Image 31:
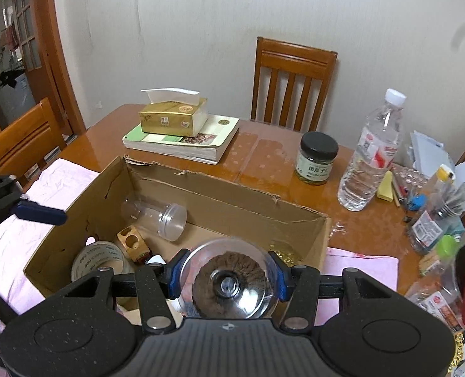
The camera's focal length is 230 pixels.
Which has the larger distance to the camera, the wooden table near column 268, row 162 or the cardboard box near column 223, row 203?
the wooden table
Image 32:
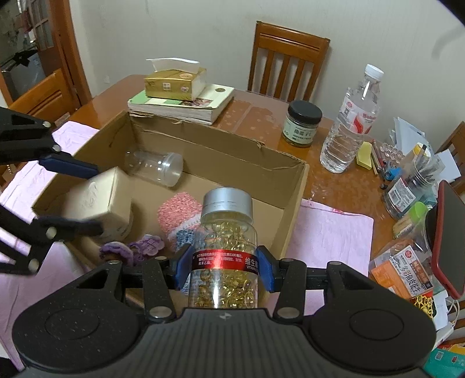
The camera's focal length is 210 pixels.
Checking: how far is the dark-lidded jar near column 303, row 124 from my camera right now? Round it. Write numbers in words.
fifteen inches
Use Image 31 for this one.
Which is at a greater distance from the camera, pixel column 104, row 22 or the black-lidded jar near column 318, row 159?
pixel column 104, row 22
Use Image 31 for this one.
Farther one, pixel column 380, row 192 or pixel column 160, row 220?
pixel column 380, row 192
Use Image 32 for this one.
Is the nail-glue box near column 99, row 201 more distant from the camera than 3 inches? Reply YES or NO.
YES
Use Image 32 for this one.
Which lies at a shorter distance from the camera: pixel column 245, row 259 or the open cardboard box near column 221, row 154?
pixel column 245, row 259
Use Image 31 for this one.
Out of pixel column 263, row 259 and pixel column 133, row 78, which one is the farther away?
pixel column 133, row 78
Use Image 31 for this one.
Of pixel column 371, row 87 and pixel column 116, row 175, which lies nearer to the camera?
pixel column 116, row 175
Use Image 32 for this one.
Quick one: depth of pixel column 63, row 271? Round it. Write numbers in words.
ten inches
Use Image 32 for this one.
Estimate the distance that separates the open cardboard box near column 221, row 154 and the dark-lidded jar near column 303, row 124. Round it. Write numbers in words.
seven inches
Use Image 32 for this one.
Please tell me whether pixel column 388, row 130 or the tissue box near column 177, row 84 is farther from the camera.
pixel column 388, row 130
